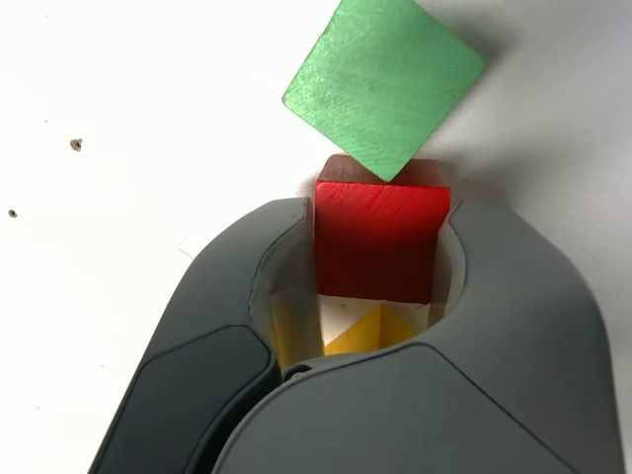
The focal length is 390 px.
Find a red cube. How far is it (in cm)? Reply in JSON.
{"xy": [380, 238], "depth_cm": 11.6}
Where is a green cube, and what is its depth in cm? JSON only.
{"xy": [380, 83], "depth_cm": 10.7}
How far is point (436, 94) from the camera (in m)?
0.11
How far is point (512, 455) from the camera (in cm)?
4.9
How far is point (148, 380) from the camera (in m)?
0.07
